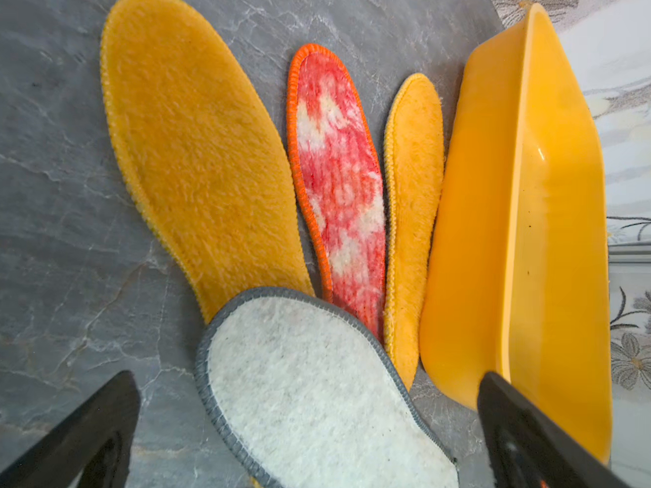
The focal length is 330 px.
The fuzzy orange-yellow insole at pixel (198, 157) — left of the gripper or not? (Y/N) Y
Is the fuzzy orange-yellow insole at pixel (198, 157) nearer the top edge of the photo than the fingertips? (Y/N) Y
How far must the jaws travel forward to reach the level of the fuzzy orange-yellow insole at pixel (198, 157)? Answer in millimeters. 81
